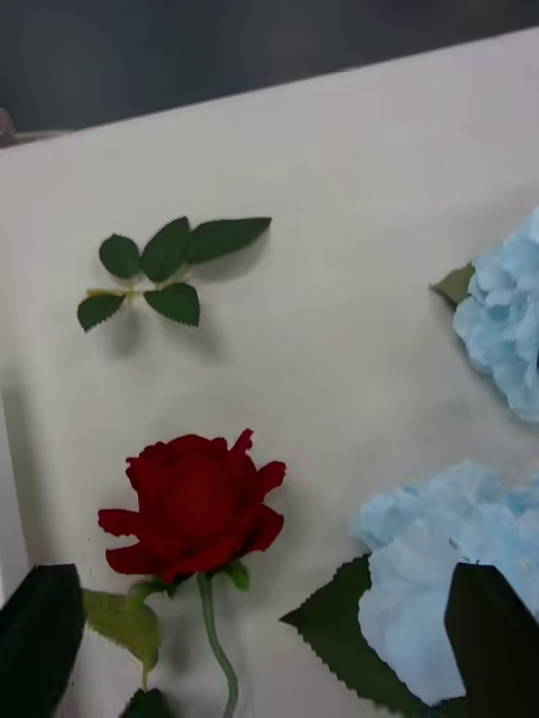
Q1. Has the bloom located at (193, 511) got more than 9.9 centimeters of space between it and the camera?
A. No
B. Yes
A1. B

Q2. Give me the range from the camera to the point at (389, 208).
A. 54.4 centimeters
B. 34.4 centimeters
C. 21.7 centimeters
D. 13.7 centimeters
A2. B

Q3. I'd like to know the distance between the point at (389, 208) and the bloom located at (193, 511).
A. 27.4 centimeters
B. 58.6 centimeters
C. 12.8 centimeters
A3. A

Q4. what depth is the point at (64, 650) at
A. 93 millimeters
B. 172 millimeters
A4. A

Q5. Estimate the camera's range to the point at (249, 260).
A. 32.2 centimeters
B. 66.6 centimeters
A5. A

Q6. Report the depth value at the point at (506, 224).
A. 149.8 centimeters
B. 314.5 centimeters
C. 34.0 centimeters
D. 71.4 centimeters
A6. C

